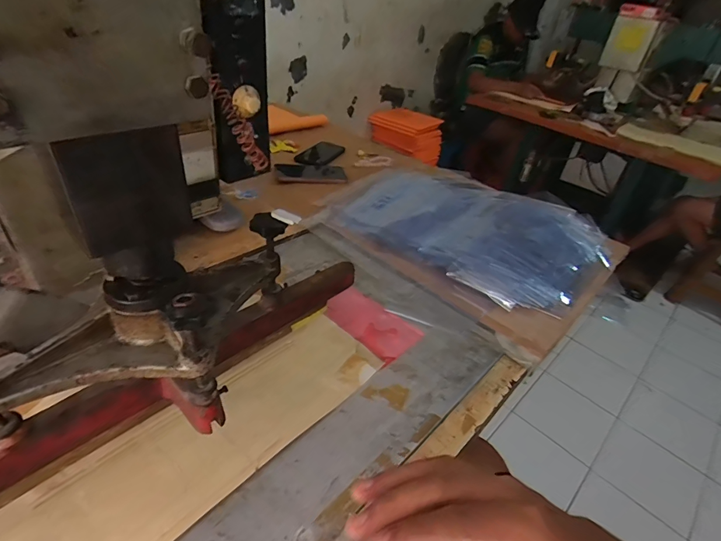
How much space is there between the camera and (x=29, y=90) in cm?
18.8

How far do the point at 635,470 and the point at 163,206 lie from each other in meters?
1.810

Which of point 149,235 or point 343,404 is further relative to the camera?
point 343,404

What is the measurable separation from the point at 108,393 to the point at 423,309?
0.413 meters

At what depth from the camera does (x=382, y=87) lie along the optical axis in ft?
7.937

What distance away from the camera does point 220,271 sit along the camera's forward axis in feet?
1.217

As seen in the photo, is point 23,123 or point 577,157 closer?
point 23,123

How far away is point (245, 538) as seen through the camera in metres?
0.338

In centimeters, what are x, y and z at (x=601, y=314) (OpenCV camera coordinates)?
(130.6, 23.8, 214.8)

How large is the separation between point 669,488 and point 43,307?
189.0cm

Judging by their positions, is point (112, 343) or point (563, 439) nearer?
point (112, 343)

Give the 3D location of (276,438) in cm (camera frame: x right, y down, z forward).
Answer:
(-8.7, 17.5, 41.2)

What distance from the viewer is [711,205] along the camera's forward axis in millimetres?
2198

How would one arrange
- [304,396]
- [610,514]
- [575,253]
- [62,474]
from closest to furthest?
[62,474] < [304,396] < [575,253] < [610,514]

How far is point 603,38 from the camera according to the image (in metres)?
2.276

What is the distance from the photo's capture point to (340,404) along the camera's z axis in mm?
455

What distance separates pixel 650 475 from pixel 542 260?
129.7cm

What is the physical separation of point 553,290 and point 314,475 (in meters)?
0.479

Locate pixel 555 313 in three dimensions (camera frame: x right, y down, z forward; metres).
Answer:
(0.303, 0.068, 0.617)

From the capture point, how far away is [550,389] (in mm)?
1665

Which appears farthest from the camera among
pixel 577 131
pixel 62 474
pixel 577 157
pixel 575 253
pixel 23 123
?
pixel 577 157

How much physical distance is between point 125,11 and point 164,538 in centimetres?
38.3

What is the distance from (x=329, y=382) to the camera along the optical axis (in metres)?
0.478
